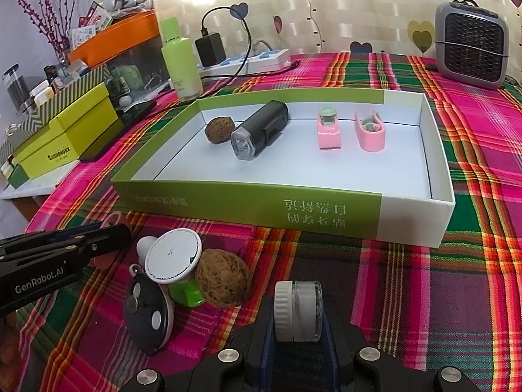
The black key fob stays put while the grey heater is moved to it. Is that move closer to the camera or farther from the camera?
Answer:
closer
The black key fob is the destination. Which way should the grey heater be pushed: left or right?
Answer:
left
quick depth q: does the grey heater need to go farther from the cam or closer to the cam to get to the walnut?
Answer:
closer
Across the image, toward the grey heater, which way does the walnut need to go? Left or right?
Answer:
right
